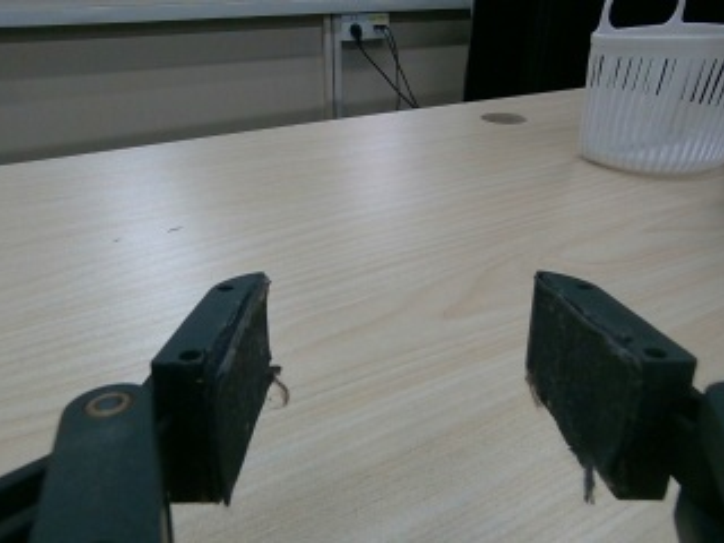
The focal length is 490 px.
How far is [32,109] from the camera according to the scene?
1.303 metres

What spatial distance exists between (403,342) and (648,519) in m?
0.103

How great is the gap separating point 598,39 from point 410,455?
349 millimetres

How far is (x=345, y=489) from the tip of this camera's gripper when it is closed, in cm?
7.0

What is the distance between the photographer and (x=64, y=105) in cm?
133.2

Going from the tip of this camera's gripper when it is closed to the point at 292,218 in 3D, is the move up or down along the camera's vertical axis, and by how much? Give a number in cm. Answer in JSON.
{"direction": "up", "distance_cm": 4.2}

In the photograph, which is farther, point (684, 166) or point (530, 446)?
point (684, 166)

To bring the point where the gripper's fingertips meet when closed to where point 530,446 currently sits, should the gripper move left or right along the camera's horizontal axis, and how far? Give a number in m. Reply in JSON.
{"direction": "right", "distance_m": 0.046}

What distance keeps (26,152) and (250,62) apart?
0.684 m

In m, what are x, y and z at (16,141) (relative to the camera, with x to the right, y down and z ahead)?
(-0.933, -0.352, 1.319)

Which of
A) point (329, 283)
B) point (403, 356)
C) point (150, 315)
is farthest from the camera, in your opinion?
point (329, 283)

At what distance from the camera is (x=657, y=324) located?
0.218 m

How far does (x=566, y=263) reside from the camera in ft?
0.870

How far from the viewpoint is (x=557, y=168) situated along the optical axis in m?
0.398

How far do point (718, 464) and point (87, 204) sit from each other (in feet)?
1.219

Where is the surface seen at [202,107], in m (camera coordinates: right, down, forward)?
(-0.492, -0.506, 1.512)

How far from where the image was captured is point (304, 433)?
168mm

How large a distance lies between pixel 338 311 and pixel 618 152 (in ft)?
0.937

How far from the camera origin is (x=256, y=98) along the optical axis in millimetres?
1579

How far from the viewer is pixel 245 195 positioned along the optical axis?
0.351 metres

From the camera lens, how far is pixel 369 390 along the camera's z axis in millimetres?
185

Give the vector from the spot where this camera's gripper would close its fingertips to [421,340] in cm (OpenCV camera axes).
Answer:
(1.6, 2.2, 9.7)

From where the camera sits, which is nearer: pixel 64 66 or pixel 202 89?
pixel 64 66

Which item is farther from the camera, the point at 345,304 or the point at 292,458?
the point at 345,304

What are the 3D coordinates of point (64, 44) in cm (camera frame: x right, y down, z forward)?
(-77.5, -59.3, 126.9)

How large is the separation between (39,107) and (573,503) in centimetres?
157.3

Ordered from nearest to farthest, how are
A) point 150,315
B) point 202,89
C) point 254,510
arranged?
point 254,510 < point 150,315 < point 202,89
